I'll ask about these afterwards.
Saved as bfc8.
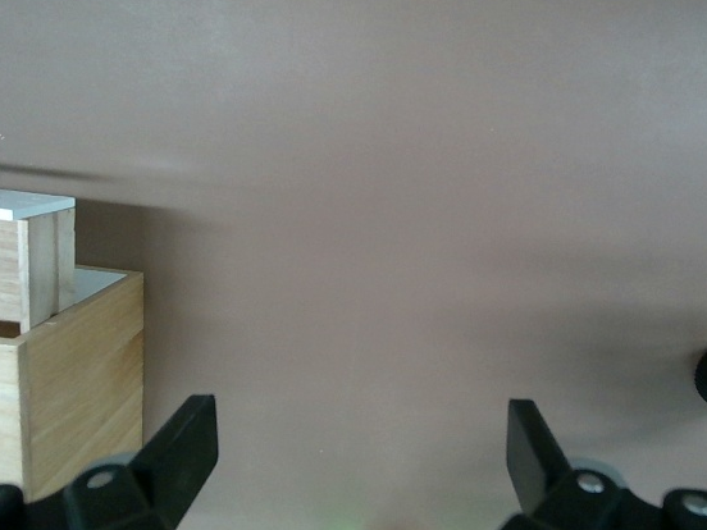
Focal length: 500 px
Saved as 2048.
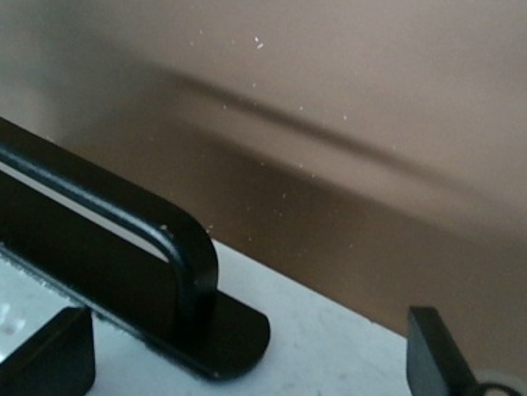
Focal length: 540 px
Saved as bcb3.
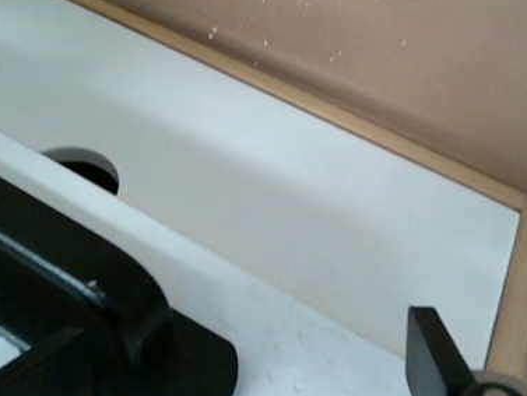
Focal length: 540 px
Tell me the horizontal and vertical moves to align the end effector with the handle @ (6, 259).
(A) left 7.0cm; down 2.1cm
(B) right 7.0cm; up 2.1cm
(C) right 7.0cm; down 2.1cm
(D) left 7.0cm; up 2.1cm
D
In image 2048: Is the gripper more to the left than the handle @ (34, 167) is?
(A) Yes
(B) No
B
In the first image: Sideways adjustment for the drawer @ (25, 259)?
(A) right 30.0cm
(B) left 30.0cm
B
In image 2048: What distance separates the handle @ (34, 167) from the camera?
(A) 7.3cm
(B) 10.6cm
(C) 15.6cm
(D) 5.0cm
C
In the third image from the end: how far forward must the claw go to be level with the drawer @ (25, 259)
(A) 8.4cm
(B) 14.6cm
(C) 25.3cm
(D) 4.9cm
C
